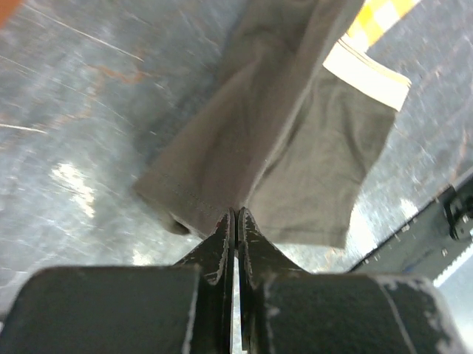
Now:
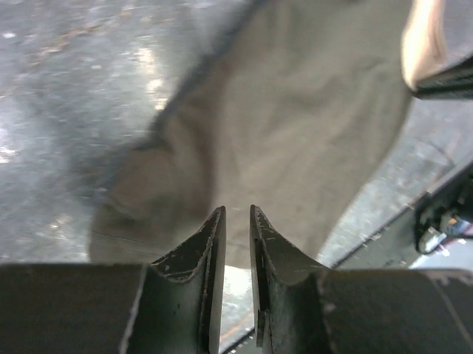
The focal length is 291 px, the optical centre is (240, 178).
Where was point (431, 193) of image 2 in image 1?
[454, 187]
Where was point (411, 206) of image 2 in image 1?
[435, 199]
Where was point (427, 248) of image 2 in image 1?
[470, 238]
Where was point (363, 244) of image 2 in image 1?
[394, 235]
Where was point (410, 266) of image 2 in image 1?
[457, 257]
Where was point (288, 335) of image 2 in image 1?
on the gripper
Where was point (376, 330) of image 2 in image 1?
on the gripper
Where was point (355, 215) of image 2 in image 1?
[376, 210]
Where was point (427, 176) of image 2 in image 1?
[445, 172]
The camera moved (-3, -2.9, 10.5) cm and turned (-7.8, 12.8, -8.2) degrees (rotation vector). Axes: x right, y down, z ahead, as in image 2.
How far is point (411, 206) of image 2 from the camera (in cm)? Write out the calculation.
Same point in image 1: (435, 199)
Lens distortion: small
Corrected for the turn = (435, 199) rotated by (7.8, -12.8, 8.2) degrees = (350, 179)
Disparity in x = 350 - 411 = -61 px
Pixels from centre = 350 - 240 = 110 px
Depth = (focal length * move right - pixels from centre * move ahead) / disparity = (291 * (-3) - 110 * 10.5) / (-61) = (-873 - 1155) / (-61) = -2028 / (-61) = 33.2 cm
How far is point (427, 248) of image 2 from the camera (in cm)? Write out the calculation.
Same point in image 1: (470, 238)
Lens distortion: small
Corrected for the turn = (470, 238) rotated by (7.8, -12.8, 8.2) degrees = (369, 216)
Disparity in x = 369 - 427 = -58 px
Pixels from centre = 369 - 240 = 129 px
Depth = (focal length * move right - pixels from centre * move ahead) / disparity = (291 * (-3) - 129 * 10.5) / (-58) = (-873 - 1354.5) / (-58) = -2227.5 / (-58) = 38.4 cm
